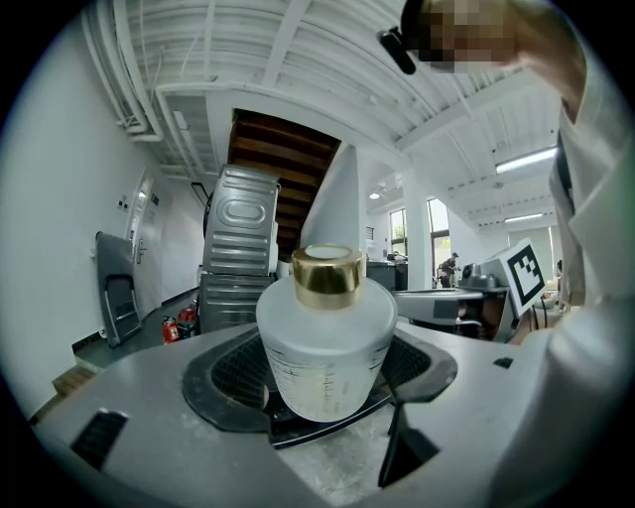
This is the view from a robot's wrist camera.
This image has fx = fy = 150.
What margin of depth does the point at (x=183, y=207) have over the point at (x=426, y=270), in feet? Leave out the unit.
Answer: 3.1
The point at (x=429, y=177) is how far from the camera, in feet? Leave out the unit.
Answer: 6.7
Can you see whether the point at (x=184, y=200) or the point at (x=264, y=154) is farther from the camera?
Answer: point at (x=184, y=200)
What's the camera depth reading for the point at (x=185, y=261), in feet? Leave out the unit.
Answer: 9.5
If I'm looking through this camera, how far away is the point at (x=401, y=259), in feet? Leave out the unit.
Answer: 6.9
